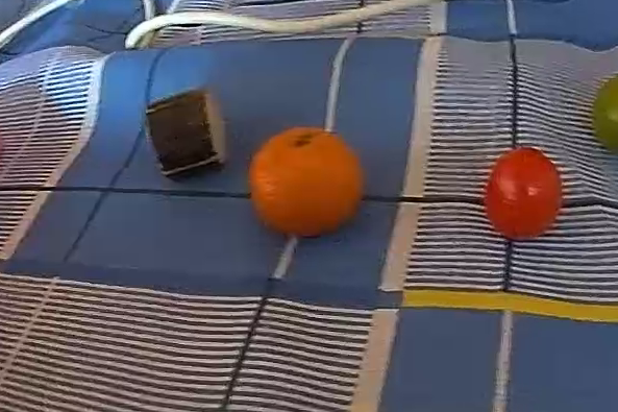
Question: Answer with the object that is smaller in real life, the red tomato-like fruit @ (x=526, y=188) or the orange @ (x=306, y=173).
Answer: the red tomato-like fruit

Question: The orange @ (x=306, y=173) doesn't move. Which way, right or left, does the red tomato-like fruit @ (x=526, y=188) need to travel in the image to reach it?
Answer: left

